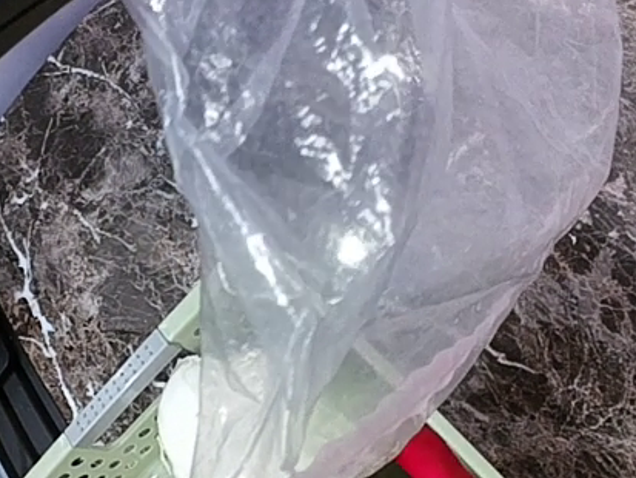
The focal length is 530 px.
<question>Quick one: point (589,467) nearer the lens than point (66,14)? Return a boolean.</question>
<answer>true</answer>
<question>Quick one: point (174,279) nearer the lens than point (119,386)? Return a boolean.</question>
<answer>false</answer>
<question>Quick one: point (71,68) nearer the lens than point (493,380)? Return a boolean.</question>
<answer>false</answer>
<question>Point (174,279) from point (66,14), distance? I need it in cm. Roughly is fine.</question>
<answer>~36 cm</answer>
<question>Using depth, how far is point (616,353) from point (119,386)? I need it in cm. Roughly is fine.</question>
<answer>~26 cm</answer>
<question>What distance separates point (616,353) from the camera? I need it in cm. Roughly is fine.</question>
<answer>~25 cm</answer>
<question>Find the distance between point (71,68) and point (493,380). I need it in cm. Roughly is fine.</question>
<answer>~47 cm</answer>
